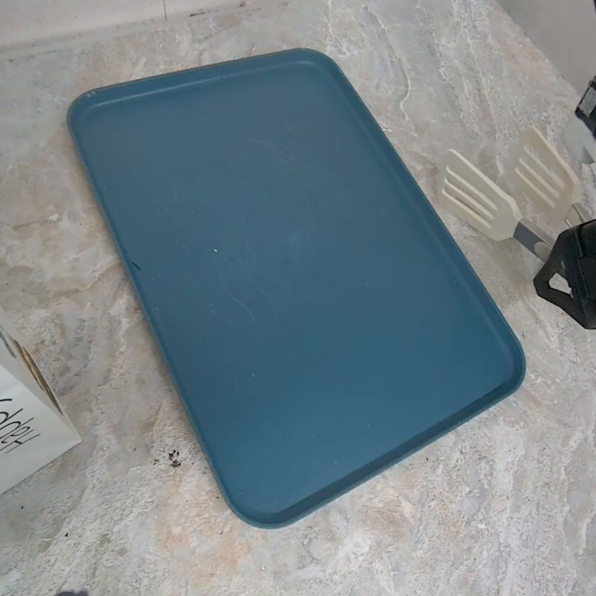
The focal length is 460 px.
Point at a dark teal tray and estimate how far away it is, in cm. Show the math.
Pixel: (337, 343)
Opposite edges: (172, 74), (395, 461)
Size in pixels = sqrt((395 - 172)^2 + (461 - 74)^2) = 447 px
Physical size ≈ 38.2 cm
Distance from the camera = focal length * physical size / size in pixels = 460 * 38.2 / 447 = 39.3 cm
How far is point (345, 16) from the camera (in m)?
0.534
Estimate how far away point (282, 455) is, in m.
0.329
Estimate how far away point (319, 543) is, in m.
0.316
